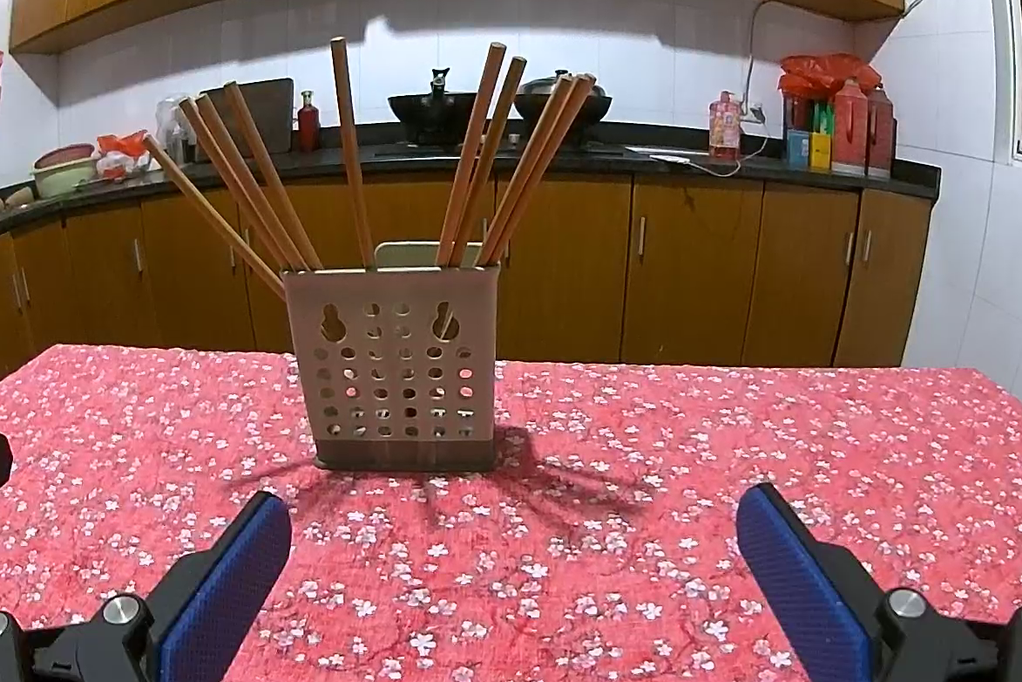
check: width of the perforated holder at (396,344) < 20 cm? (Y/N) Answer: Y
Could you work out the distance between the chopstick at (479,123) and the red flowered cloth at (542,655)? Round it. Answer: 0.25 m
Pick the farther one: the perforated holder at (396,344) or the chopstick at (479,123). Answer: The perforated holder
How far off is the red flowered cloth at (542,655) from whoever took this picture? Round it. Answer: 0.22 m
